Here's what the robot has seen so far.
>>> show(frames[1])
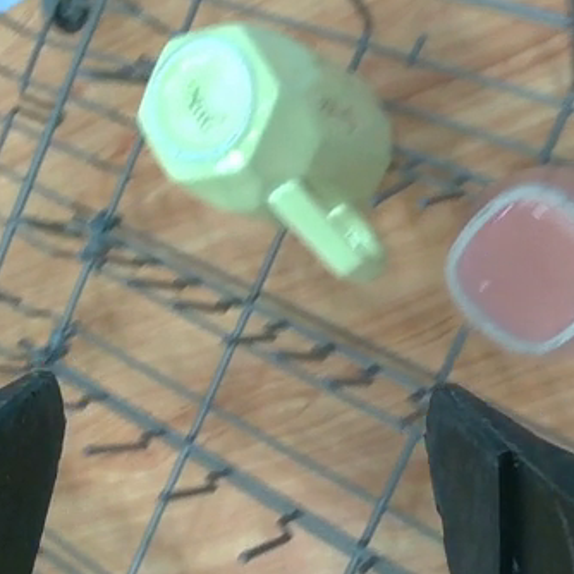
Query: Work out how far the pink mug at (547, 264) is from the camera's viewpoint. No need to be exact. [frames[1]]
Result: 233 mm
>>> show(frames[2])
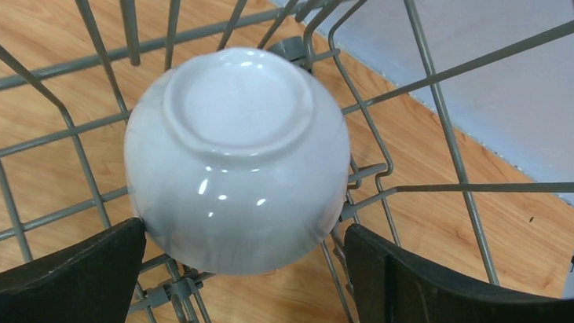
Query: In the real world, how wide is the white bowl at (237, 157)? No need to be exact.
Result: 86 mm
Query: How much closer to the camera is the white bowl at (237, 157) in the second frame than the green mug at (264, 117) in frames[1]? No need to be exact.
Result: 167 mm
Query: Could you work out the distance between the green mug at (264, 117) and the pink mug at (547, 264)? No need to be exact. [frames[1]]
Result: 114 mm
